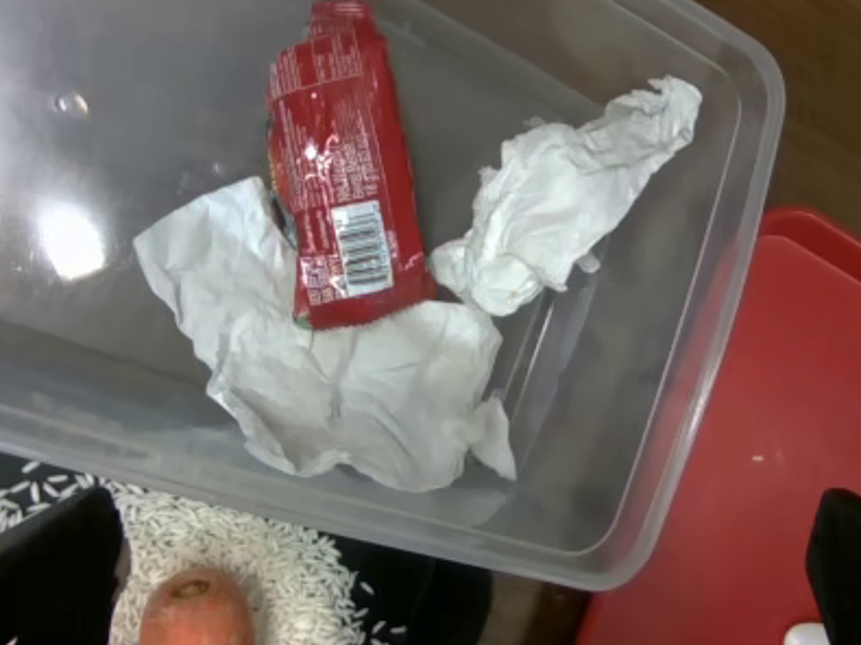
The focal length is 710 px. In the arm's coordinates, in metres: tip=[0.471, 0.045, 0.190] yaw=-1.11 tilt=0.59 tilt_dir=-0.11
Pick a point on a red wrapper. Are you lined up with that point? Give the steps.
Red wrapper: at (336, 151)
Where the gripper would land: (309, 385)
Offset right in the picture ≈ 0.008 m
Offset up in the picture ≈ 0.081 m
Picture right, in the arm's axes = (cos(yaw), sin(yaw)) = (cos(-1.11), sin(-1.11)) = (0.445, -0.896)
Picture up, in the arm's axes = (-sin(yaw), cos(yaw)) = (0.896, 0.445)
Move = offset right × picture right + offset up × picture up = 0.008 × (0.445, -0.896) + 0.081 × (0.896, 0.445) = (0.076, 0.029) m
Target = tip + move = (0.471, 0.045) + (0.076, 0.029) = (0.547, 0.074) m
Distance to move = √(0.076² + 0.029²) = 0.081 m
Lined up (within 0.02 m)? 0.081 ≥ 0.02, so no
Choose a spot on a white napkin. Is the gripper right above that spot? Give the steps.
White napkin: at (356, 395)
Where the gripper would land: (309, 385)
Offset right in the picture ≈ 0.018 m
Offset up in the picture ≈ -0.006 m
Picture right, in the arm's axes = (cos(yaw), sin(yaw)) = (cos(-1.11), sin(-1.11)) = (0.445, -0.896)
Picture up, in the arm's axes = (-sin(yaw), cos(yaw)) = (0.896, 0.445)
Move = offset right × picture right + offset up × picture up = 0.018 × (0.445, -0.896) + (-0.006) × (0.896, 0.445) = (0.003, -0.019) m
Target = tip + move = (0.471, 0.045) + (0.003, -0.019) = (0.474, 0.026) m
Distance to move = √(0.003² + (-0.019)²) = 0.019 m
Lined up (within 0.02 m)? 0.019 < 0.02, so yes
